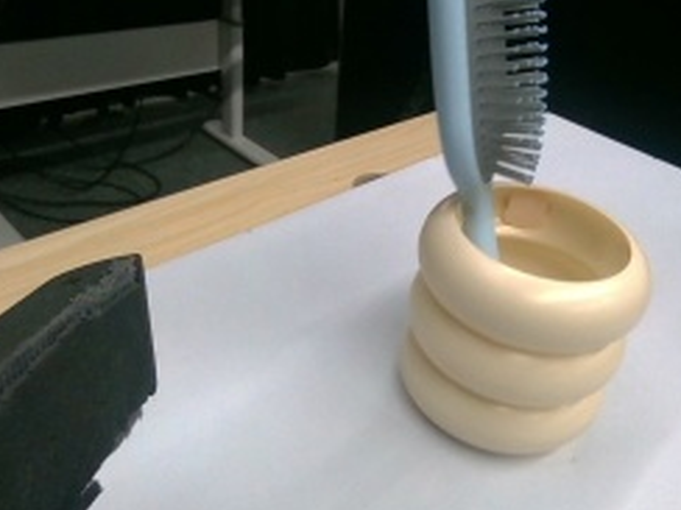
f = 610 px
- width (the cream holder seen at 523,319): 3.8 inches
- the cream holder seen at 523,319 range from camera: 9.3 inches
